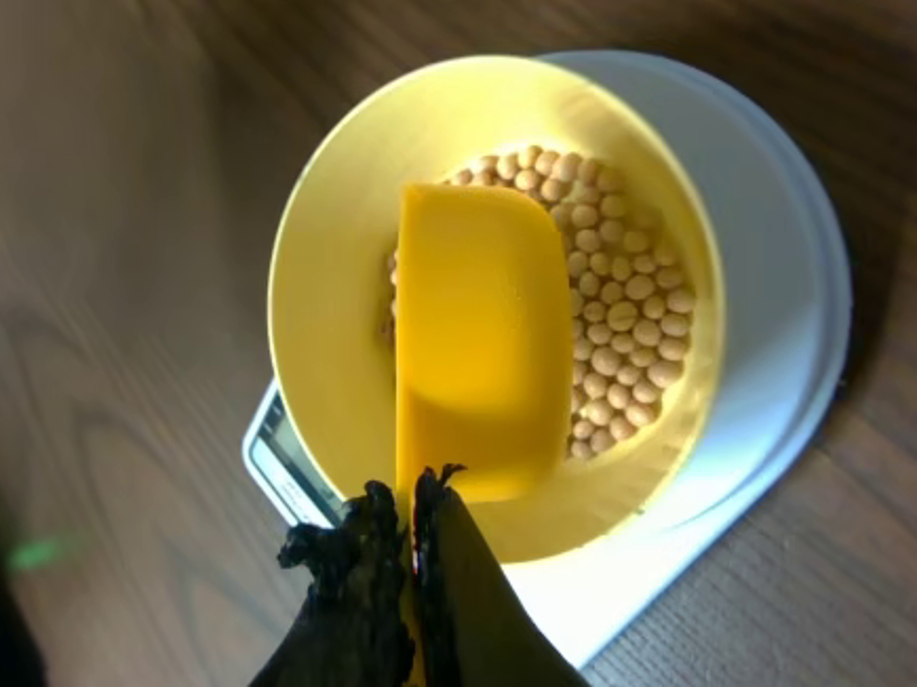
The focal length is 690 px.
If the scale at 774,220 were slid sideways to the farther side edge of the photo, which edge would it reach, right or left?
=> left
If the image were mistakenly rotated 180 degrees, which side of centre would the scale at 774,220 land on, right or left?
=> left
